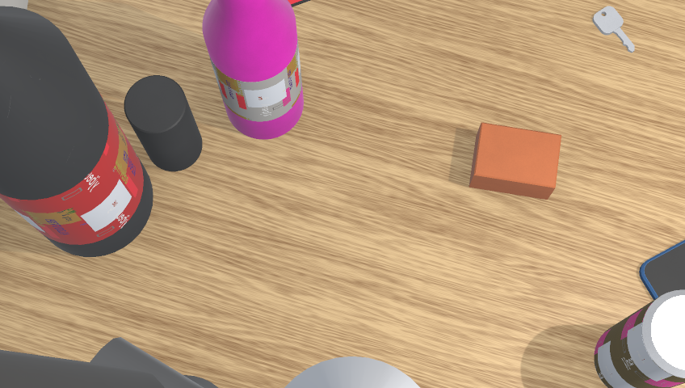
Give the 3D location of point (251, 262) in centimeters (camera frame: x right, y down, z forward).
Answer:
(-6.7, 5.0, 77.2)

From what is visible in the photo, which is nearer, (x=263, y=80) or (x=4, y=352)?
(x=4, y=352)

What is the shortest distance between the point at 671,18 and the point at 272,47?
0.35 metres

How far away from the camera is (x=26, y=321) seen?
0.76 meters

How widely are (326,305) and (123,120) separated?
21.0 cm

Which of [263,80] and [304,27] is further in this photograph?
[304,27]

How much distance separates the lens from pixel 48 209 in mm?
647

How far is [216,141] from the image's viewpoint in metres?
0.80

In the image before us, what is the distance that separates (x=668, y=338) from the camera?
623 mm

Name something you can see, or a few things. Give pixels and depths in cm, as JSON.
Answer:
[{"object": "block", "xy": [515, 161], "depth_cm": 75.9}]

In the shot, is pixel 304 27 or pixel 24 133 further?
pixel 304 27

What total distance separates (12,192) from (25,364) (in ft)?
0.93

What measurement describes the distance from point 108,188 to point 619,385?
0.37 metres

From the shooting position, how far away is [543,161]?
0.76m

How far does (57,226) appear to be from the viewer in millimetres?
686

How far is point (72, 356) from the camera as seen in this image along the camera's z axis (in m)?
0.75

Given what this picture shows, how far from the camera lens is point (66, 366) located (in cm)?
39.6

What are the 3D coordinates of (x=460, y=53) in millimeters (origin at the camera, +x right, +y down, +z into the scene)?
(91, -109, 818)
